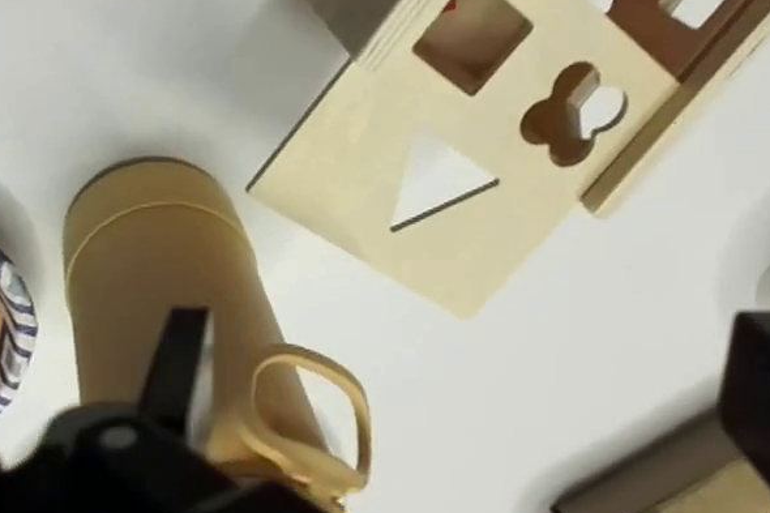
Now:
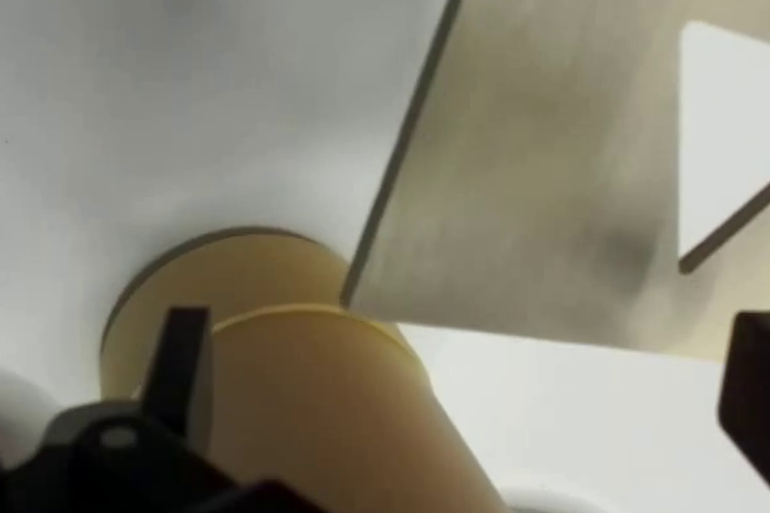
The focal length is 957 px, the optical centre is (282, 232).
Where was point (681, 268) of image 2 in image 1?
[391, 230]
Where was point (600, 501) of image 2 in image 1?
[327, 415]
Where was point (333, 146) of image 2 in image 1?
[246, 133]
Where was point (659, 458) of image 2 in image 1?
[371, 398]
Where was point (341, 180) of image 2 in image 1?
[243, 154]
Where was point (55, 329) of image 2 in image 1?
[51, 181]
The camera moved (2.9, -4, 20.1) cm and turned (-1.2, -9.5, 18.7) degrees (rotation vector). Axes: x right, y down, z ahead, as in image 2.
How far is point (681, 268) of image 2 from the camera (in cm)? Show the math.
Same point in image 1: (391, 230)
Lens distortion: small
With the camera's turn undone = (391, 230) rotated by (1.2, 9.5, -18.7) degrees = (544, 148)
Shift in x = 544 − 681 = -137 px
Pixels from centre = 544 − 282 = 262 px
Depth = (focal length × move right − pixels from centre × move ahead) / shift = (957 × 2.9 − 262 × 20.1) / (-137) = (2775.3 − 5266.2) / (-137) = -2490.9 / (-137) = 18.2 cm
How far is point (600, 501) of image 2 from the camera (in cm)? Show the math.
Same point in image 1: (327, 415)
Lens distortion: small
With the camera's turn undone = (327, 415) rotated by (1.2, 9.5, -18.7) degrees = (541, 348)
Shift in y = 348 − 501 = -153 px
Pixels from centre = 348 − 232 = 116 px
Depth = (focal length × move down − pixels from centre × move ahead) / shift = (957 × (-4) − 116 × 20.1) / (-153) = (-3828 − 2331.6) / (-153) = -6159.6 / (-153) = 40.3 cm
